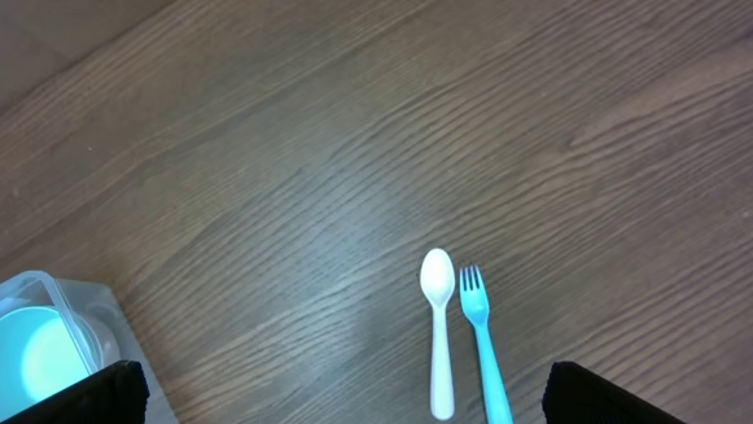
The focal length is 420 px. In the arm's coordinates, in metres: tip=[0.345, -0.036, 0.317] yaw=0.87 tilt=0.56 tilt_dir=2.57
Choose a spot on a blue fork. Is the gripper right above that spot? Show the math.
Blue fork: pixel (473, 291)
Where the gripper would land: (365, 307)
Gap right in the image ≈ 0.104 m
Gap up in the image ≈ 0.017 m
Image right, in the arm's axes = (cos(yaw), sin(yaw)) = (cos(0.87), sin(0.87)) = (0.645, 0.764)
Image up, in the arm's axes = (-sin(yaw), cos(yaw)) = (-0.764, 0.645)
Move = gap right * image right + gap up * image up = 0.104 * (0.645, 0.764) + 0.017 * (-0.764, 0.645) = (0.054, 0.090) m
New position = tip + move = (0.345, -0.036) + (0.054, 0.090) = (0.399, 0.054) m
Length of the move = sqrt(0.054^2 + 0.090^2) = 0.105 m
Lined up (within 0.02 m)? 0.105 >= 0.02, so no
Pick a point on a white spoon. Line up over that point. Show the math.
White spoon: pixel (438, 271)
Where the gripper would land: (365, 307)
Gap right in the image ≈ 0.070 m
Gap up in the image ≈ 0.036 m
Image right, in the arm's axes = (cos(yaw), sin(yaw)) = (cos(0.87), sin(0.87)) = (0.645, 0.764)
Image up, in the arm's axes = (-sin(yaw), cos(yaw)) = (-0.764, 0.645)
Move = gap right * image right + gap up * image up = 0.070 * (0.645, 0.764) + 0.036 * (-0.764, 0.645) = (0.018, 0.077) m
New position = tip + move = (0.345, -0.036) + (0.018, 0.077) = (0.363, 0.041) m
Length of the move = sqrt(0.018^2 + 0.077^2) = 0.079 m
Lined up to begin with (within 0.02 m)? 0.079 >= 0.02, so no
